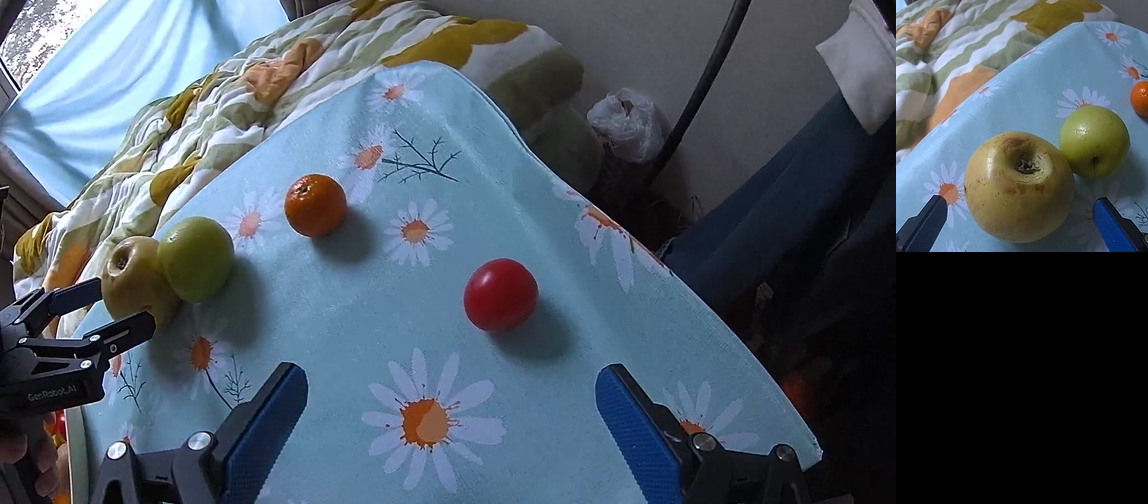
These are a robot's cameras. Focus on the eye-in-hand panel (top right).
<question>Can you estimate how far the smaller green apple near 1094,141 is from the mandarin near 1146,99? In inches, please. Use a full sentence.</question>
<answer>In the real scene, the mandarin near 1146,99 and the smaller green apple near 1094,141 are separated by 4 inches, point to point.</answer>
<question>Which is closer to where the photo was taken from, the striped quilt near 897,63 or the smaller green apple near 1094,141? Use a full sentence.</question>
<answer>Between the striped quilt near 897,63 and the smaller green apple near 1094,141, the lens is nearest to the smaller green apple.</answer>
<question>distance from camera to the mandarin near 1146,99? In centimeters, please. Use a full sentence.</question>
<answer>The z-distance from the camera to the mandarin near 1146,99 is 15 centimeters.</answer>
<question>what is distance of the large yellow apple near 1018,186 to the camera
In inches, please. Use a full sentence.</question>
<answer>The large yellow apple near 1018,186 has a depth from the camera of 4 inches.</answer>
